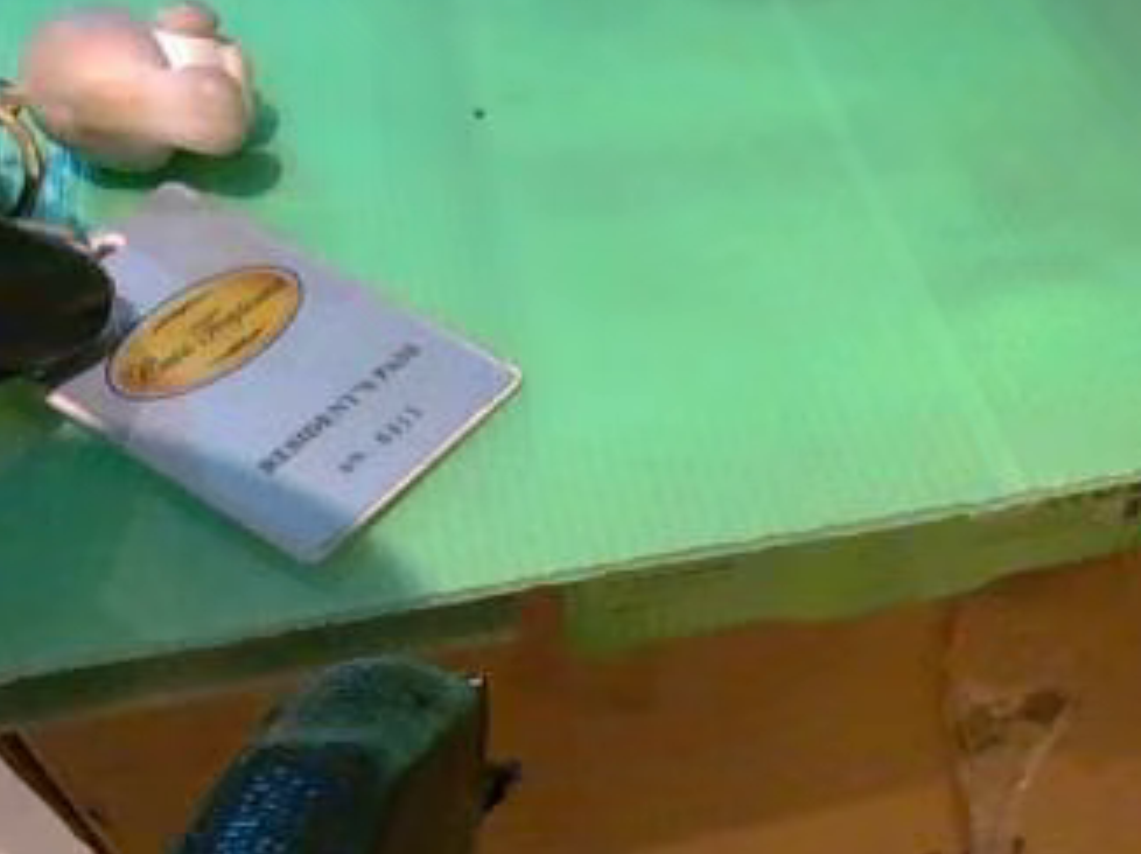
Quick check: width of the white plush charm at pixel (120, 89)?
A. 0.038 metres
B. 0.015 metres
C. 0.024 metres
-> A. 0.038 metres
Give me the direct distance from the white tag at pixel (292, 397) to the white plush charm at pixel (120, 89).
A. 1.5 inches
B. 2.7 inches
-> B. 2.7 inches
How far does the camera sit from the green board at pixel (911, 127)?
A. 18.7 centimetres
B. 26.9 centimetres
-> B. 26.9 centimetres
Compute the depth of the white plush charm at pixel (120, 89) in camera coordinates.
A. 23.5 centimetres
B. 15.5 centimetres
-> A. 23.5 centimetres
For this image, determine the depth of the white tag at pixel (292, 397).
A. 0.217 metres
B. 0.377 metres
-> A. 0.217 metres
